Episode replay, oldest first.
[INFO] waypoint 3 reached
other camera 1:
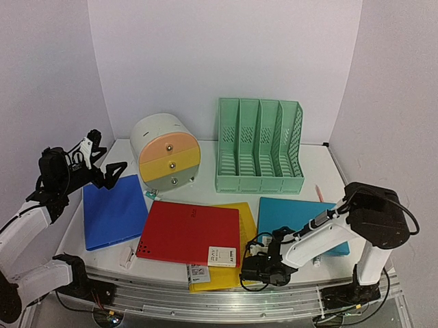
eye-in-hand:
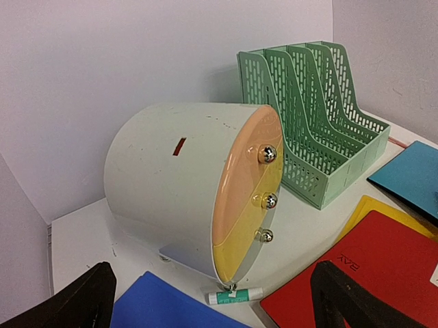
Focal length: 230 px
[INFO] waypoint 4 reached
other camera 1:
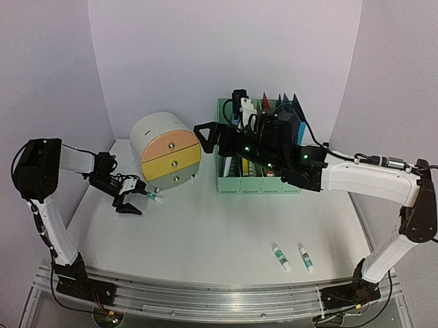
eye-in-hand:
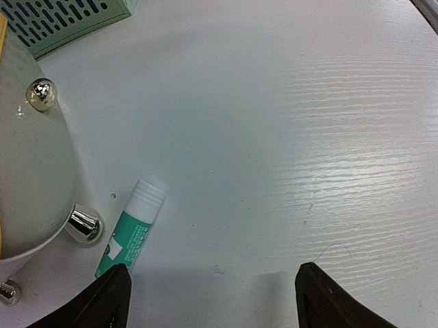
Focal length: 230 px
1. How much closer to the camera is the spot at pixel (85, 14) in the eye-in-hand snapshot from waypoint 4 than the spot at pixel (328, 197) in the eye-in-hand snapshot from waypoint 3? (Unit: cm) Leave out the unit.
21.4
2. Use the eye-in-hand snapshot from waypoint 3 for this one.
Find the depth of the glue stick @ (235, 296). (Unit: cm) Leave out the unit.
30.4
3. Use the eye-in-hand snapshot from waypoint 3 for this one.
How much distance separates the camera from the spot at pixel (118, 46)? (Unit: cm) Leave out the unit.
43.8
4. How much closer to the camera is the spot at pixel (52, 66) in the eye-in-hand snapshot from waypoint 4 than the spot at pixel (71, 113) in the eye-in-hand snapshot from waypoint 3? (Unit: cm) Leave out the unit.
21.2
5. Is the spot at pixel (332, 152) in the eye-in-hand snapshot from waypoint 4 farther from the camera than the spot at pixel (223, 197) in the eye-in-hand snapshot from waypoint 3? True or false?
False
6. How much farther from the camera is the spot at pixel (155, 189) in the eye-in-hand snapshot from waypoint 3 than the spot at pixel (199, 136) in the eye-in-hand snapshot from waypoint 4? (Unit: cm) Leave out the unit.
7.7
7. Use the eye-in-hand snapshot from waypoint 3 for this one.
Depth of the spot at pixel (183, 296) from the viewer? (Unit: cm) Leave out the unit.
32.5
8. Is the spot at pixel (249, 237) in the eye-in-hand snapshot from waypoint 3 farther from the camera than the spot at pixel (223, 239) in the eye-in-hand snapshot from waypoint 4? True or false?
True
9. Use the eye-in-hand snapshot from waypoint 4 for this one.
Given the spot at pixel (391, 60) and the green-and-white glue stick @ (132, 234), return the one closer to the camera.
green-and-white glue stick @ (132, 234)
